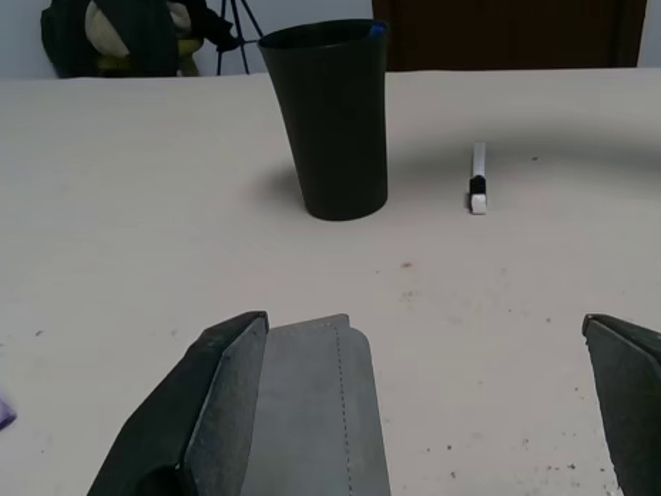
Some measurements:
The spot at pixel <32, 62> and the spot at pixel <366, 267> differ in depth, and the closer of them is the spot at pixel <366, 267>.
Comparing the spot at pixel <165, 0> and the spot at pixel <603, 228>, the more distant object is the spot at pixel <165, 0>.
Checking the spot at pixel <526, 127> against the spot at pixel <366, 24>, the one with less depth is the spot at pixel <366, 24>.
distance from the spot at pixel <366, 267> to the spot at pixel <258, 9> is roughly 2160 millimetres
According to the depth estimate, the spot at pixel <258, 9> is 2241 millimetres from the camera.
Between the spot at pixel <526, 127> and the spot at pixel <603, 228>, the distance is 177 millimetres.
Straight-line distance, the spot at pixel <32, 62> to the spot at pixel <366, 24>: 1553 millimetres.
